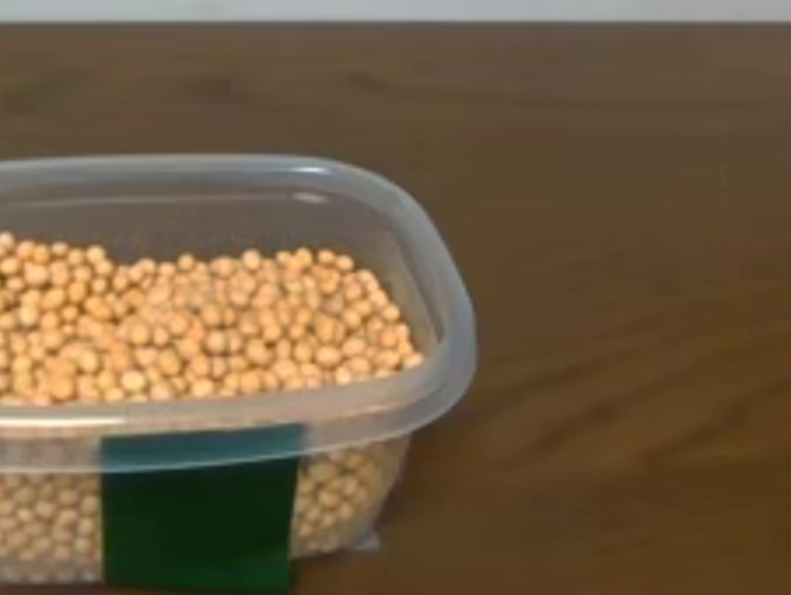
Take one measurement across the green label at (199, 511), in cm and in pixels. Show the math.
Physical size ~ 4.5 cm
Endpoints: (103, 511), (292, 511)
Apparent size = 292 - 103 = 189 px
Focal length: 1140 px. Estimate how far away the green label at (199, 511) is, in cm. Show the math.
Depth = focal length * physical size / apparent size = 1140 * 4.5 / 189 = 27.1 cm
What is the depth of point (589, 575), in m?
0.31
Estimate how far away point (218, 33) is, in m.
0.61
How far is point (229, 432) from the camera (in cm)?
25.2
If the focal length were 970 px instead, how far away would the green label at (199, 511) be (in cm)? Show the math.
Depth = focal length * physical size / apparent size = 970 * 4.5 / 189 = 23.1 cm
